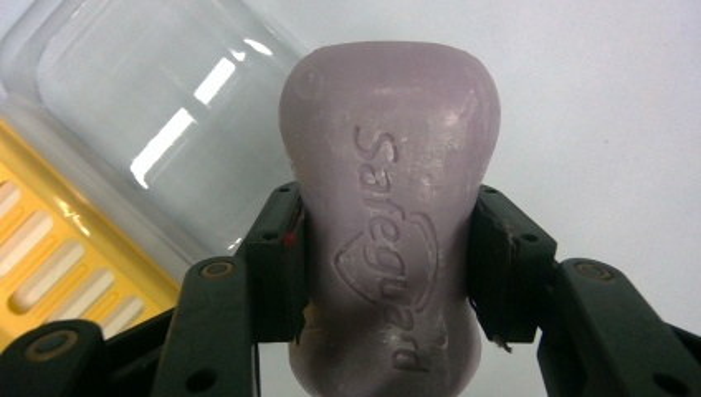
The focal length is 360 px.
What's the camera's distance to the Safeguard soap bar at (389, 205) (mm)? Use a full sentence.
The Safeguard soap bar at (389, 205) has a depth from the camera of 70 millimetres.
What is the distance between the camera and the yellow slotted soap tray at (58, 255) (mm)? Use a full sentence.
From the viewpoint of this photo, the yellow slotted soap tray at (58, 255) is 154 millimetres away.
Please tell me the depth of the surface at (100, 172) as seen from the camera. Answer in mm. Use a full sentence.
In this image, the depth of the surface at (100, 172) is roughly 159 millimetres.
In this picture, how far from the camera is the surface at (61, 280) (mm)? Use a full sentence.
The camera is separated from the surface at (61, 280) by 156 millimetres.
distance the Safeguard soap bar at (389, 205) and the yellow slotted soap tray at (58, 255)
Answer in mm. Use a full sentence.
As the crow flies, the Safeguard soap bar at (389, 205) to the yellow slotted soap tray at (58, 255) is 160 millimetres.
